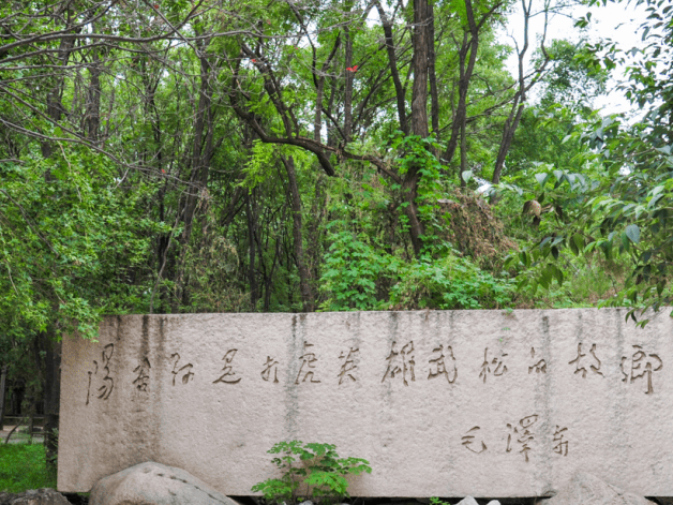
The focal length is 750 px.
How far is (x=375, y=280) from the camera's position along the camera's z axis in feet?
26.1

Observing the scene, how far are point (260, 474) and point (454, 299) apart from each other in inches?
92.8

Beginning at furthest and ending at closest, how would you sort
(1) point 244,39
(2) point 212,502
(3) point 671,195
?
(1) point 244,39 → (2) point 212,502 → (3) point 671,195

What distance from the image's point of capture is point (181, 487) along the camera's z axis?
6092 millimetres

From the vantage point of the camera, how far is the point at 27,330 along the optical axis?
25.4ft

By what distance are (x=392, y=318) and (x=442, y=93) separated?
28.0 ft

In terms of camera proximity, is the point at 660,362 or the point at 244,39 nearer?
the point at 660,362

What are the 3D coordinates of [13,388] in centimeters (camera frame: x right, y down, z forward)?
(-1017, 428, 2389)

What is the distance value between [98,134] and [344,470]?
4.04 m

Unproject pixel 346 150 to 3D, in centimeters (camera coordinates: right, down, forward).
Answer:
(13, -130, 953)

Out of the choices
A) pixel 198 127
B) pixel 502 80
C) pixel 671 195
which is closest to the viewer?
pixel 671 195

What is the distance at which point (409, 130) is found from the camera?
9.92 metres

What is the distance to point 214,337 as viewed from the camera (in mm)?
6803

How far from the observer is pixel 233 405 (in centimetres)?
666

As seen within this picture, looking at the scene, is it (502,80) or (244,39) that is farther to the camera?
(502,80)

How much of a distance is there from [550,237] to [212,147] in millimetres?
10372

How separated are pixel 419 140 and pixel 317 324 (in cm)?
291

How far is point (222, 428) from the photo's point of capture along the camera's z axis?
6.63 meters

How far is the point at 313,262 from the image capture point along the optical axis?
14.1 metres

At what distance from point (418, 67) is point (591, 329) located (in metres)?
4.24

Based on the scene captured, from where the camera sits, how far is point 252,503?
670 cm

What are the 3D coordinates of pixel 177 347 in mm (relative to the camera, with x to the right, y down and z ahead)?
(-1437, 861, 6829)

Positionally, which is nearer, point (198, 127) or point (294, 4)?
point (294, 4)
